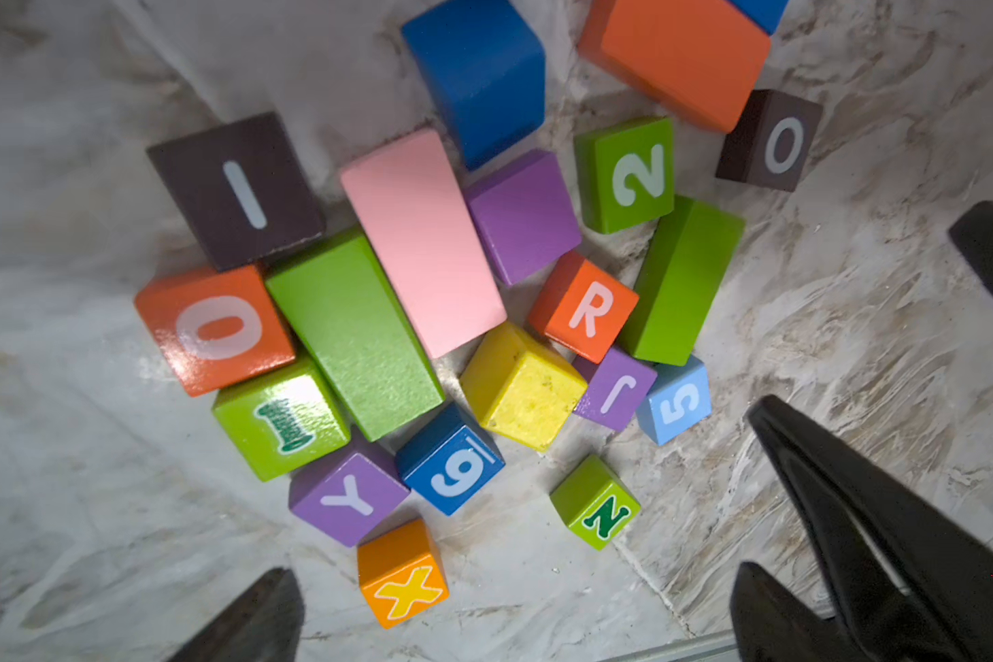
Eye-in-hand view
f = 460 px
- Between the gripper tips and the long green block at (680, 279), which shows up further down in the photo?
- the gripper tips
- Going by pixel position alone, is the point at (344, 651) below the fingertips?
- yes
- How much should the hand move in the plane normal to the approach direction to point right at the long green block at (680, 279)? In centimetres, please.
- right by 6.3 centimetres, up by 2.4 centimetres
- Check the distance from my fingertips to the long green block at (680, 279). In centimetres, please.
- 12.3 centimetres
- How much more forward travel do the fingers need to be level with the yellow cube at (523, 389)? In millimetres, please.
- 62 millimetres
